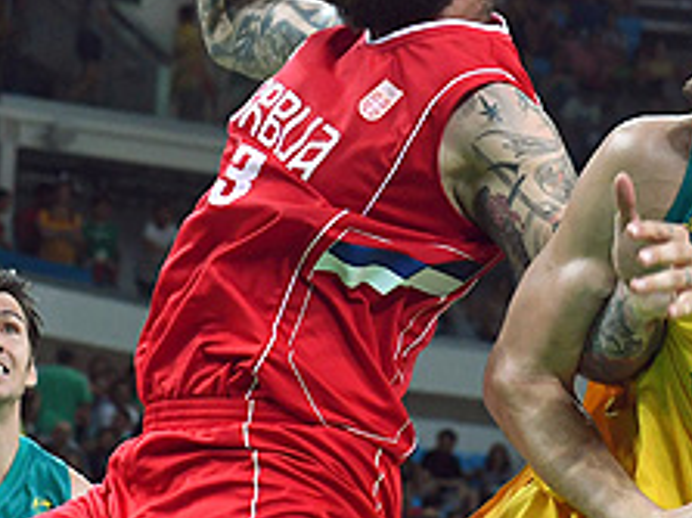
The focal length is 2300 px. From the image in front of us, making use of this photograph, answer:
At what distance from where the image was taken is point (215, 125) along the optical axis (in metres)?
19.6

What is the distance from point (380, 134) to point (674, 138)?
0.56 metres

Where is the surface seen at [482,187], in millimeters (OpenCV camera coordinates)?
(259, -136, 4375)

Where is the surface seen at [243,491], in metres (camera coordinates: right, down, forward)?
(-0.18, 0.42, 4.19)

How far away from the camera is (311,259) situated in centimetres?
432

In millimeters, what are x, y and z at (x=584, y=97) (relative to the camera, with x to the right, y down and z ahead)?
(2191, -1486, 21105)

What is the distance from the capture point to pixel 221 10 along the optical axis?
530 cm

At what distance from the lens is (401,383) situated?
4520 mm

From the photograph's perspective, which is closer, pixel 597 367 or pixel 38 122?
pixel 597 367

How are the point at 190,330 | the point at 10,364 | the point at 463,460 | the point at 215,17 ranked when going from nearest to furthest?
the point at 190,330, the point at 215,17, the point at 10,364, the point at 463,460

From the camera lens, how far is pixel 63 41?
1980 centimetres

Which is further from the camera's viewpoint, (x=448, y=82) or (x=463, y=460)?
(x=463, y=460)

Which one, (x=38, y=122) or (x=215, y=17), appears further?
(x=38, y=122)

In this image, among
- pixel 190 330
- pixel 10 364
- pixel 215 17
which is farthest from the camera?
pixel 10 364

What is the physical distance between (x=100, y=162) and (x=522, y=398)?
16.8 meters

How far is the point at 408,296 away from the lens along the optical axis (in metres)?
4.44

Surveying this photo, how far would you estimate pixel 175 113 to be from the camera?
19.6 metres

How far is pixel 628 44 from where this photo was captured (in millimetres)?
23129

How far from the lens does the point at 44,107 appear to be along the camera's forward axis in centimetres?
2009

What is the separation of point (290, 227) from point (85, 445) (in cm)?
1227

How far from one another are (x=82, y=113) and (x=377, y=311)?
52.1 ft

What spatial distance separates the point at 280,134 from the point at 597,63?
59.9 feet

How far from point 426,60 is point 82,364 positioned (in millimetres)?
15030
